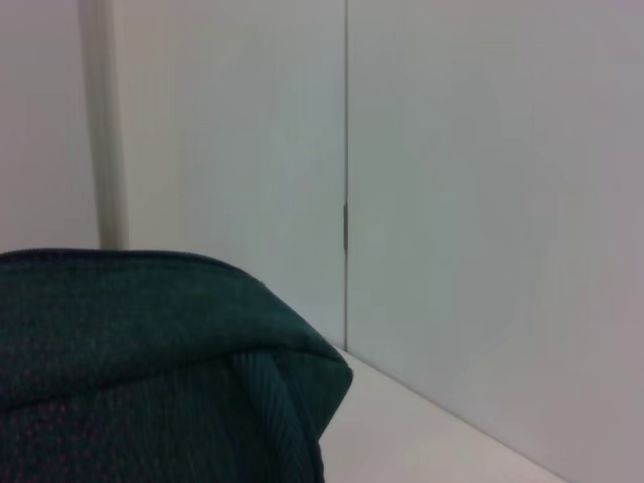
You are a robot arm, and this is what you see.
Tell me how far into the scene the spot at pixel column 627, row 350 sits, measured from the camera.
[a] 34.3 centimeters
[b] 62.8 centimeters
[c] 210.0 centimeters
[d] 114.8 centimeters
[a]

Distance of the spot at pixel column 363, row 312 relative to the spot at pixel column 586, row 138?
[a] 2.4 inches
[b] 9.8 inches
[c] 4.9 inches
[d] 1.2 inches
[b]

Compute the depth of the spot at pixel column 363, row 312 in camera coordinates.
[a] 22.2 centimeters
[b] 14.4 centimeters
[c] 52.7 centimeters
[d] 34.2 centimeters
[c]

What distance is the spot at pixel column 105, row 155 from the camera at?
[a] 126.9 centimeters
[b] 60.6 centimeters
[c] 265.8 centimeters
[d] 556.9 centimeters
[a]

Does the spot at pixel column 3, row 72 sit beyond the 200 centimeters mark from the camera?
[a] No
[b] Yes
[a]

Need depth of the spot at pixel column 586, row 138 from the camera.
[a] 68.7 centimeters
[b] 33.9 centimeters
[b]

